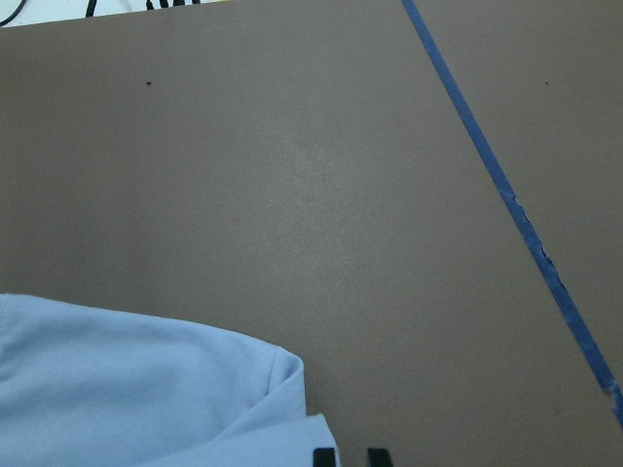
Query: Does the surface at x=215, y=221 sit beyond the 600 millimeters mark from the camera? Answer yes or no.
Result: no
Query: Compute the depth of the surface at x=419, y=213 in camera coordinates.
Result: 284 millimeters
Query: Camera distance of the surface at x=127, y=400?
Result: 221 millimeters
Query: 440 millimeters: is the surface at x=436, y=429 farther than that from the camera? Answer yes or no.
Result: no
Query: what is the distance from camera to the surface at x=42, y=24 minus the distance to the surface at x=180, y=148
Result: 45 millimeters
